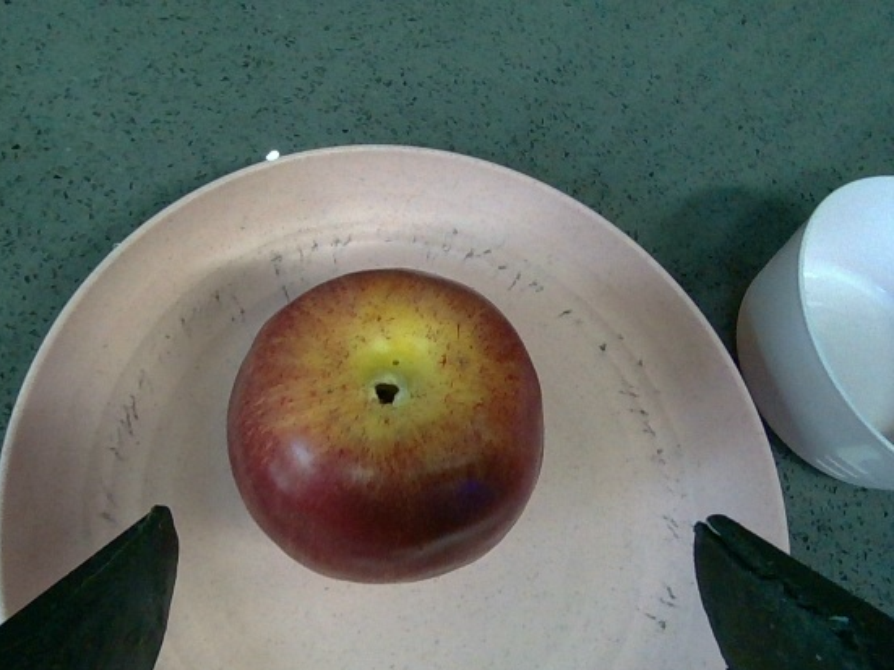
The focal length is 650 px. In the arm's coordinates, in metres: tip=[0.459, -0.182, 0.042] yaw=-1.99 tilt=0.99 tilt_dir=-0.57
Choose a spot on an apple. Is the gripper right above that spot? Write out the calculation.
Apple: at (385, 424)
Where the gripper would land: (373, 578)
Error right in the image ≈ -0.002 m
Error up in the image ≈ 0.026 m
Image right, in the arm's axes = (cos(yaw), sin(yaw)) = (cos(-1.99), sin(-1.99)) = (-0.407, -0.913)
Image up, in the arm's axes = (-sin(yaw), cos(yaw)) = (0.913, -0.407)
Move = error right × image right + error up × image up = -0.002 × (-0.407, -0.913) + 0.026 × (0.913, -0.407) = (0.025, -0.009) m
New position = tip + move = (0.459, -0.182) + (0.025, -0.009) = (0.484, -0.191) m
Distance to move = √(0.025² + (-0.009)²) = 0.027 m
Lined up (within 0.02 m)? 0.027 ≥ 0.02, so no
